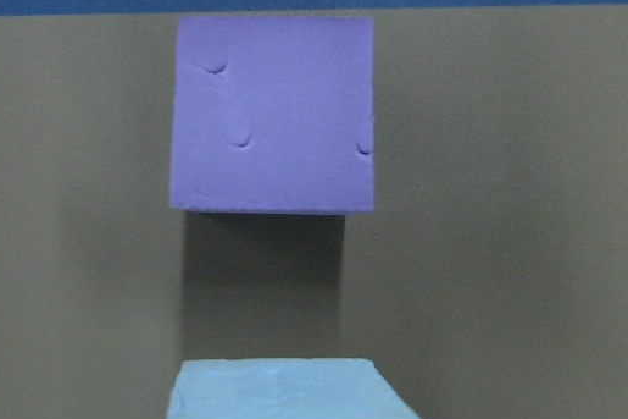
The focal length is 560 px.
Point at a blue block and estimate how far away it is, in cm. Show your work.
Location: (268, 406)
Opposite edges: (170, 407), (407, 407)
Apparent size = 407 − 170 = 237 px
Physical size ≈ 6.0 cm
Depth = focal length × physical size / apparent size = 560 × 6.0 / 237 = 14.2 cm
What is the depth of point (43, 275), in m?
0.222
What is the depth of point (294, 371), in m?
0.163
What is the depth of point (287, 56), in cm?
16.3
